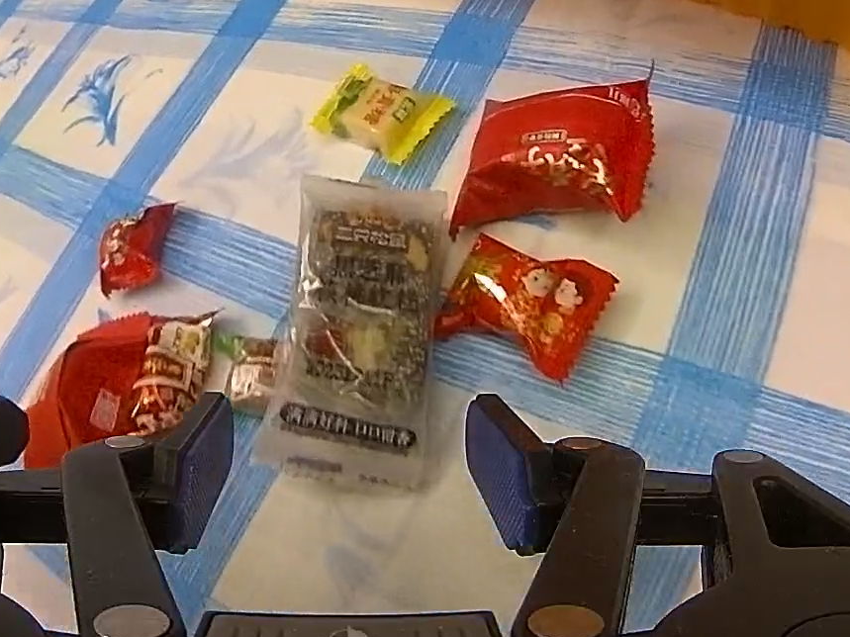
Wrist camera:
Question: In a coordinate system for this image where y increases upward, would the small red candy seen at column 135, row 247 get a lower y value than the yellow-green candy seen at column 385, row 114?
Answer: yes

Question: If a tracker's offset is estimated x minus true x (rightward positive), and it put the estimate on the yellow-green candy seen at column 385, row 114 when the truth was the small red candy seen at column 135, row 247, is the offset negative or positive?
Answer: positive

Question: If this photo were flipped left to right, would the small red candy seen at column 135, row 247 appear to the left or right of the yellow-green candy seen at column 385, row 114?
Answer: right

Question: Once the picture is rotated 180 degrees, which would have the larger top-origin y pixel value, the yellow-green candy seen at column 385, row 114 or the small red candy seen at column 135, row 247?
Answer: the yellow-green candy

